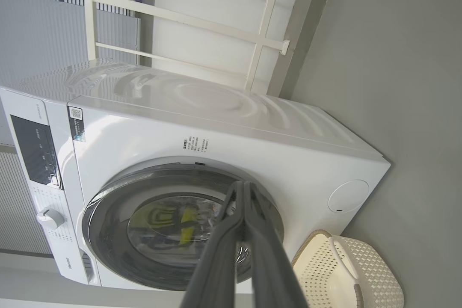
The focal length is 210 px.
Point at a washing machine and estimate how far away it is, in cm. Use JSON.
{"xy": [139, 137], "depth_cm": 39.7}
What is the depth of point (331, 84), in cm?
78.4
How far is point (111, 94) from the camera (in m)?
0.432
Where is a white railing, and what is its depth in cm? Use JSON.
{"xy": [255, 37], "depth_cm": 102.9}
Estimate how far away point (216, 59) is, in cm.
108.9
